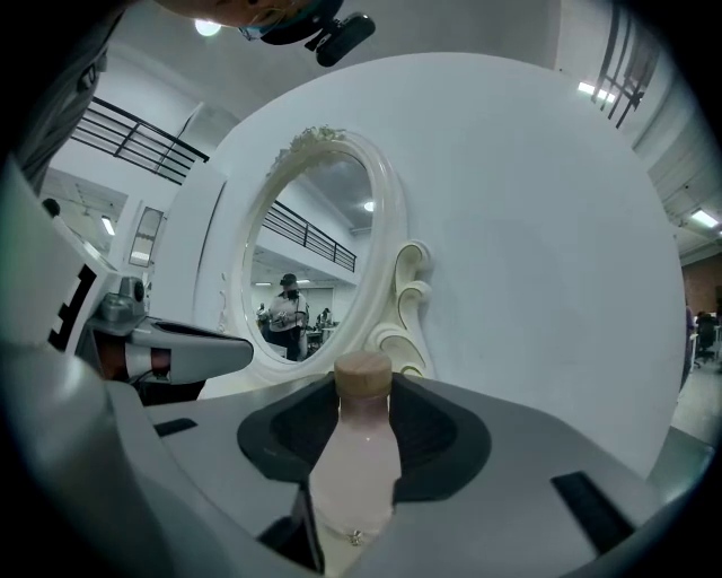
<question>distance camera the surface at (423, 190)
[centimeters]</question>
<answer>26.6</answer>
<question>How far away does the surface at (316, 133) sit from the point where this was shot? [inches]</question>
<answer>14.6</answer>
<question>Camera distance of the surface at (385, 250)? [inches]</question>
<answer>9.7</answer>
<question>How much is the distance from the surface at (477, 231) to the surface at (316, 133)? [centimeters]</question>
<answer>48.7</answer>
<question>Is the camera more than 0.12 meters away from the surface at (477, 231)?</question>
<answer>Yes</answer>
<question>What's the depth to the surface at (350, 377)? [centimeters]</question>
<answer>9.0</answer>
